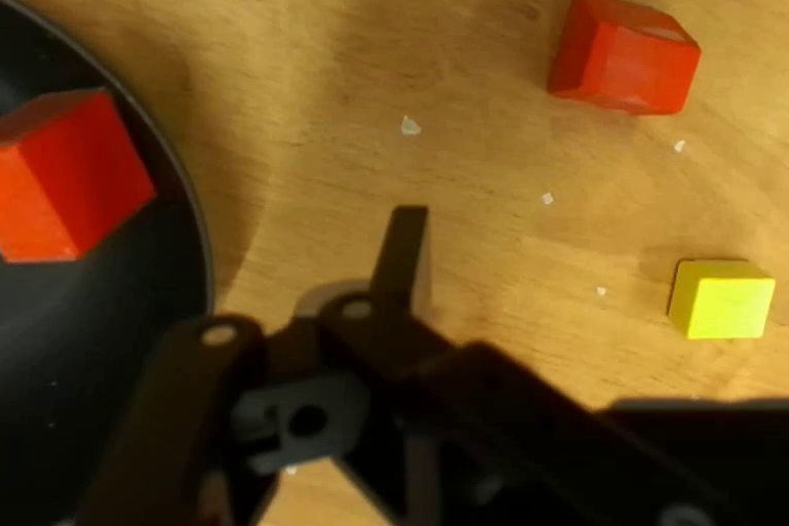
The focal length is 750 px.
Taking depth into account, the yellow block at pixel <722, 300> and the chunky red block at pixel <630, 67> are 12 cm apart.
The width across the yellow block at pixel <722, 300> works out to 4 cm.
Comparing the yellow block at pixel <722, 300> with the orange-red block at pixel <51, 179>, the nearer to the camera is the orange-red block.
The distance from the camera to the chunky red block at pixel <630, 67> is 25 cm.
